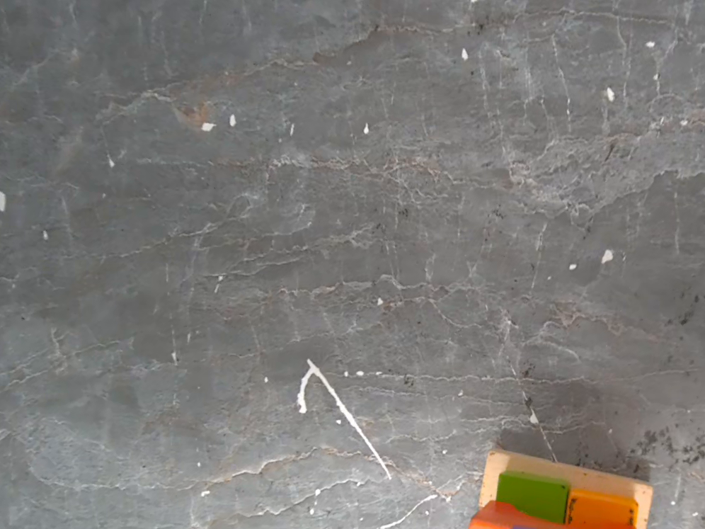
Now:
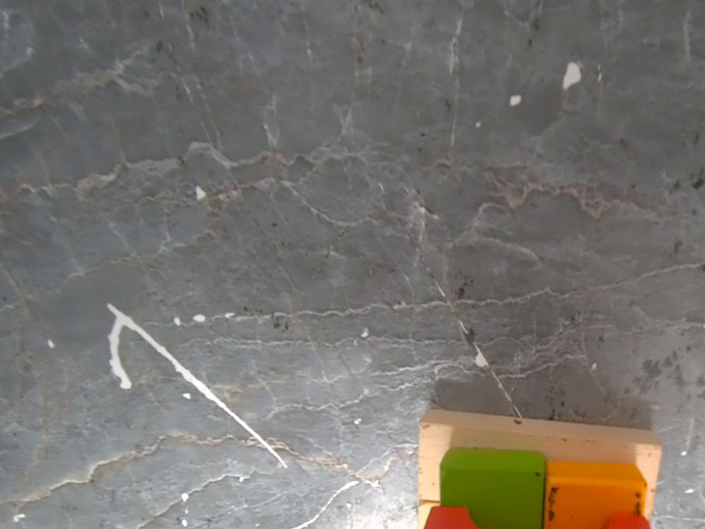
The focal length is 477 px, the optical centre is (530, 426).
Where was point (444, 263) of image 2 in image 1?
[518, 354]
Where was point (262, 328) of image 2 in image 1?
[396, 383]
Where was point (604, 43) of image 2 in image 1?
[627, 241]
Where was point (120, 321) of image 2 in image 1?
[312, 370]
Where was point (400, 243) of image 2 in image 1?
[493, 340]
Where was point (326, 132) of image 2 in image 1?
[460, 275]
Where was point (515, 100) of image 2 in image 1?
[572, 266]
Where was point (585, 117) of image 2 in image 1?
[613, 279]
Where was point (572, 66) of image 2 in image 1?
[608, 251]
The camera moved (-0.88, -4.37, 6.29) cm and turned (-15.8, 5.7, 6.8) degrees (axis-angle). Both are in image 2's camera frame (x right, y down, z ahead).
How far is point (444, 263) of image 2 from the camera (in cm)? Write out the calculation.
Same point in image 1: (518, 354)
Lens distortion: small, but non-square pixels can throw off triangulation
Estimated depth ≈ 14.5 cm
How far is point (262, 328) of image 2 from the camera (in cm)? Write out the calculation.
Same point in image 1: (396, 383)
Lens distortion: small
Without the rotation = (396, 383) rotated by (15.8, -5.7, -6.8) degrees = (320, 261)
Shift in y = 261 − 328 = -67 px
Pixels from centre = 261 − 426 = -165 px
Depth = (focal length × move down − pixels from centre × move ahead) ÷ shift = (477 × (-4.37) − (-165) × 6.29) ÷ (-67) = (-2084.49 − (-1037.85)) ÷ (-67) = -1046.64 ÷ (-67) = 15.6 cm
